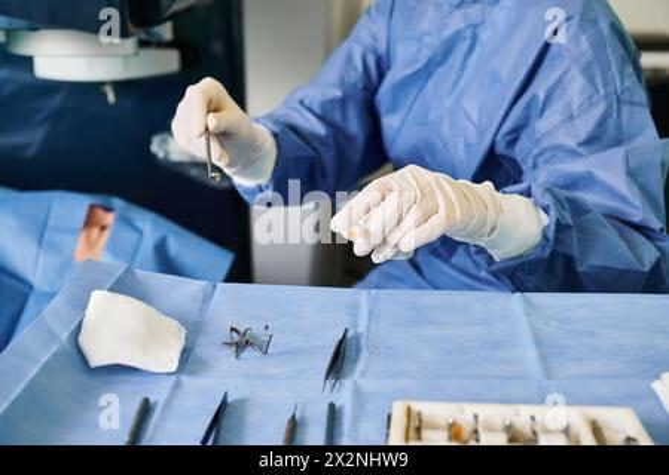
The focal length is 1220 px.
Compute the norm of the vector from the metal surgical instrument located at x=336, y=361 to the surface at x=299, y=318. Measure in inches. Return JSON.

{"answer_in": 3.3}

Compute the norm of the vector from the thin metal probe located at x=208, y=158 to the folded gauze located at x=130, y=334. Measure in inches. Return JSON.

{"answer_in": 8.5}

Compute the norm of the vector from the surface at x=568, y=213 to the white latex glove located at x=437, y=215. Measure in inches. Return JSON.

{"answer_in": 6.6}

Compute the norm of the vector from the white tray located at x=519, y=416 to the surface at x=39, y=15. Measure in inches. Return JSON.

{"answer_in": 26.3}

